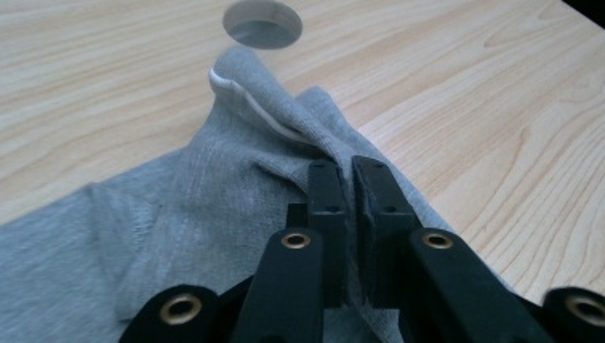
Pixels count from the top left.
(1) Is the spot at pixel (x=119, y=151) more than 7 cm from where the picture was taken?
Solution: Yes.
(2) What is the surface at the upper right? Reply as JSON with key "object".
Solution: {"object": "light wood-grain tabletop"}
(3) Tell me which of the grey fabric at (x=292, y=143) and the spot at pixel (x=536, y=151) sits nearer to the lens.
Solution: Looks like the grey fabric at (x=292, y=143).
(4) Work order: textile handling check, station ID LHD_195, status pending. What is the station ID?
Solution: The station ID is LHD_195.
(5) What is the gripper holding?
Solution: The gripper is holding a fold of grey fabric.
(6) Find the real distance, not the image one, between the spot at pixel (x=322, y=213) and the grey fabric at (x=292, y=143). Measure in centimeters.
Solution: I get 6.5 cm.
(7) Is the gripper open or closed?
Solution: Nearly closed, pinching something
